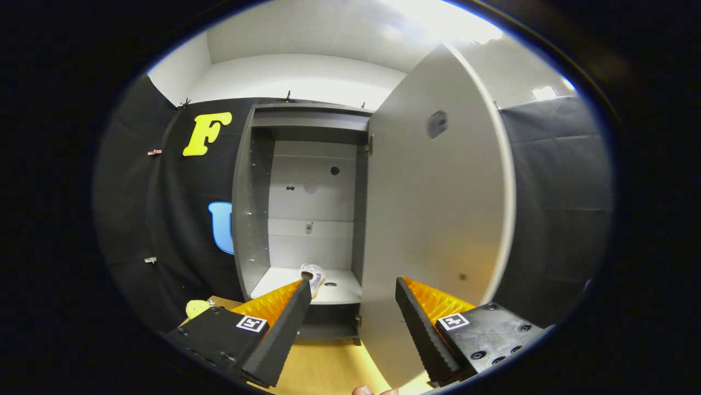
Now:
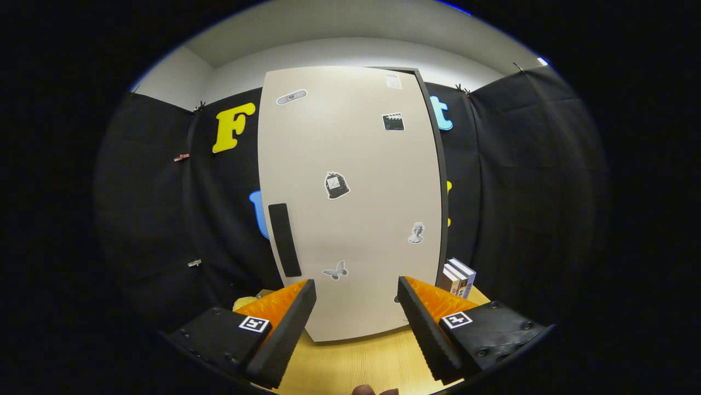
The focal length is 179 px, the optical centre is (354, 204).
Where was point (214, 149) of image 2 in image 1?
[185, 152]
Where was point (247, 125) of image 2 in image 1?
[220, 135]
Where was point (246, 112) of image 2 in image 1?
[222, 121]
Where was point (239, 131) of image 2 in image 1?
[211, 139]
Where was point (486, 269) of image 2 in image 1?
hidden
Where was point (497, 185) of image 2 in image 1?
hidden
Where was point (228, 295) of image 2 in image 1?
[180, 296]
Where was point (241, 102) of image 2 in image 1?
[221, 110]
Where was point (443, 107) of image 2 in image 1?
hidden
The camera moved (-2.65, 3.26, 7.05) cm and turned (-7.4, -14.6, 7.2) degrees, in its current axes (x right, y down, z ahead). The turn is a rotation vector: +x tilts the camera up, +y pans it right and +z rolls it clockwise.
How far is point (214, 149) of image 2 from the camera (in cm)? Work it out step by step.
In image 1: (185, 152)
Lens distortion: too large to triangulate
Depth by eye ≈ 71.8 cm
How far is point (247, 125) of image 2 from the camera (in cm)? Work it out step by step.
In image 1: (220, 135)
Lens distortion: too large to triangulate
Depth by eye ≈ 73.5 cm
